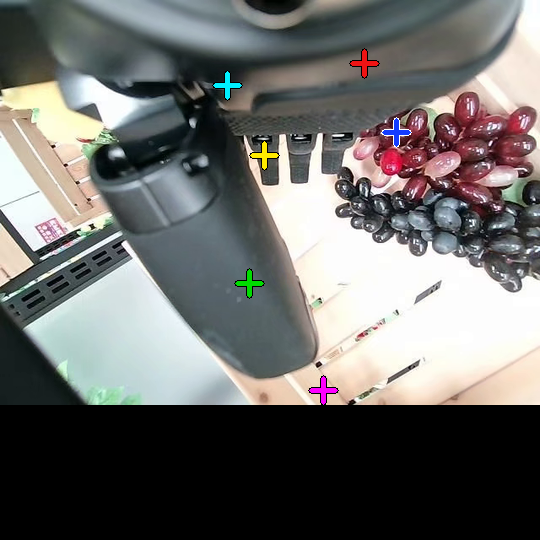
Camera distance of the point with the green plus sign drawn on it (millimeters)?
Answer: 78
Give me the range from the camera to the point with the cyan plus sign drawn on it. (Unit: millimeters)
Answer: 50
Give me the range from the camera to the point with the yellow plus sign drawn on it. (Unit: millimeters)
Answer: 146
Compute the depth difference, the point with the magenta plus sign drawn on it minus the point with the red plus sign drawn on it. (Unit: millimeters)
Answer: 215
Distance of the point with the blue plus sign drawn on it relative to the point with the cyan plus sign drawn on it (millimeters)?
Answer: 218
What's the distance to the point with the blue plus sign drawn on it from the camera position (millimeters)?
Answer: 226
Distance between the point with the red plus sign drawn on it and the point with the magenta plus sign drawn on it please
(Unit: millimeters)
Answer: 304
